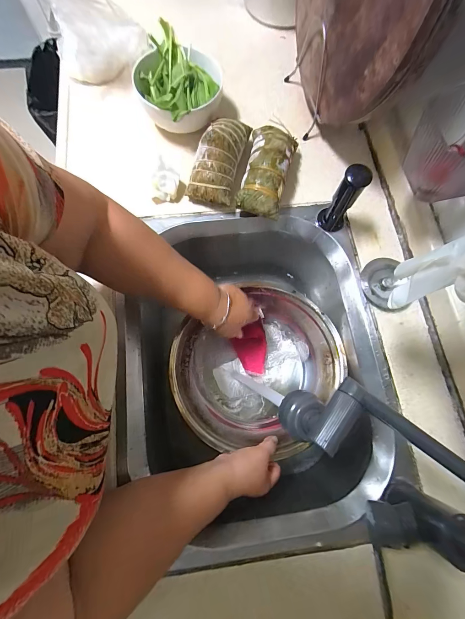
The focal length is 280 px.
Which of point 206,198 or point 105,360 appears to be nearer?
point 105,360

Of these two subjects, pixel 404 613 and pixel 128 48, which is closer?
pixel 404 613

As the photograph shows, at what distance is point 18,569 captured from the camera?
0.515 ft

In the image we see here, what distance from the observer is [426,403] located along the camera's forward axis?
40.8cm

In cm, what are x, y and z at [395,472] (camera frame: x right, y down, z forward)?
(22.8, 22.9, 38.8)

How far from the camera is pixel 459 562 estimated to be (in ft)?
0.889

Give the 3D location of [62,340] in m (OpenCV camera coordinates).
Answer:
(-0.121, 0.022, 0.198)

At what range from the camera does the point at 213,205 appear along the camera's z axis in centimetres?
48.0

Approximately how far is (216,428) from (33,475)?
1.052 feet

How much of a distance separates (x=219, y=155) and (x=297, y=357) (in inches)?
15.48

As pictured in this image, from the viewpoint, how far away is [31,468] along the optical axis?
180mm

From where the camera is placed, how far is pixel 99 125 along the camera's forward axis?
685 millimetres

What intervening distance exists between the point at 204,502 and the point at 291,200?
1.590 feet

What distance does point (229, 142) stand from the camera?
452 millimetres

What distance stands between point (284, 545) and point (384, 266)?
431mm

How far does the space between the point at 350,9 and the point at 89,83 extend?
503 mm

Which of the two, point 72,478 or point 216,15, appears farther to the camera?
point 216,15

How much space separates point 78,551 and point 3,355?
0.230 metres

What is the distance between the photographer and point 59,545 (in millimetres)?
183

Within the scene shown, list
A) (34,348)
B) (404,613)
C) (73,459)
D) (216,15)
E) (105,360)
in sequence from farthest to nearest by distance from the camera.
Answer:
(216,15)
(404,613)
(105,360)
(73,459)
(34,348)

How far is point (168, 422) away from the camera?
0.584 metres

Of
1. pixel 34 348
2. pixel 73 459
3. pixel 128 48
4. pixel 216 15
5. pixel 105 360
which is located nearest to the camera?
pixel 34 348

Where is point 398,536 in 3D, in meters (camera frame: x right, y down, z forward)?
(0.184, 0.252, 0.307)
